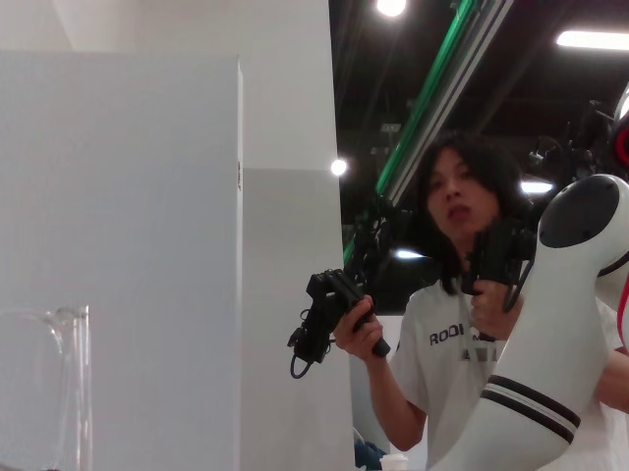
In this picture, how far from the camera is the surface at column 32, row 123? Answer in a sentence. I'd say 2.9 ft.
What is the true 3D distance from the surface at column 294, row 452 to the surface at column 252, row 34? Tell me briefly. Roughly 5.1 ft in a straight line.
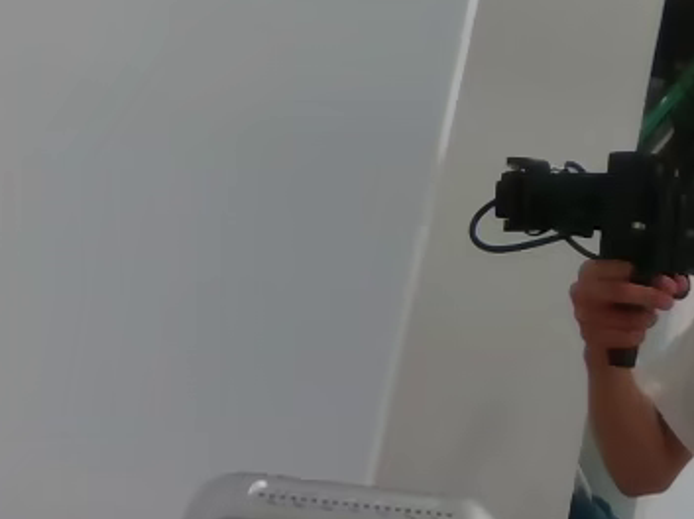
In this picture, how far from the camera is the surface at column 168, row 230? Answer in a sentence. I'd say 2.7 ft.
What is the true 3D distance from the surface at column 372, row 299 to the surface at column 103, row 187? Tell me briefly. Roughly 0.7 ft in a straight line.
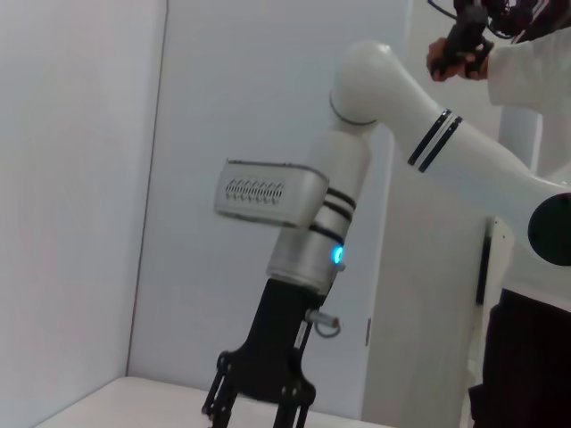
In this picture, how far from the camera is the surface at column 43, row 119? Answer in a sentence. I'd say 2.0 ft.
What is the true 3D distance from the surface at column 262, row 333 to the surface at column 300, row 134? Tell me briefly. Roughly 1.4 ft in a straight line.
